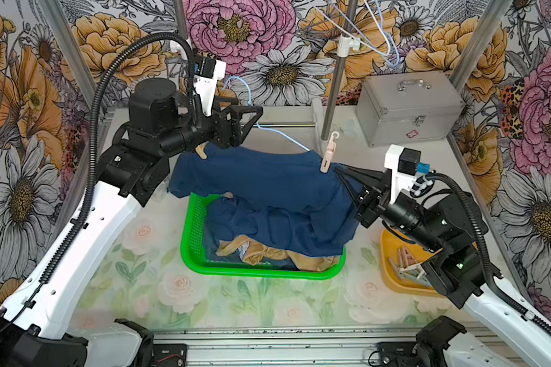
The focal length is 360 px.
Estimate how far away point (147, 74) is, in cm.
117.4
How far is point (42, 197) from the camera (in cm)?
94.6
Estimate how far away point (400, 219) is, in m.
0.585
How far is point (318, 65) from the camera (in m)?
1.138
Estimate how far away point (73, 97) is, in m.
1.109
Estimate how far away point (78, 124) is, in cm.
114.7
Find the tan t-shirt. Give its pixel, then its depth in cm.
(252, 254), 80.4 cm
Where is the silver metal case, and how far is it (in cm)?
(417, 114), 104.9 cm
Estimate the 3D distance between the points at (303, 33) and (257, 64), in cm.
17.2
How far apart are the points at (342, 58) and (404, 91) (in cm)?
31.7
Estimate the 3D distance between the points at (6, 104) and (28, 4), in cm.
27.3
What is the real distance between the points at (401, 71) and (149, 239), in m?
0.923
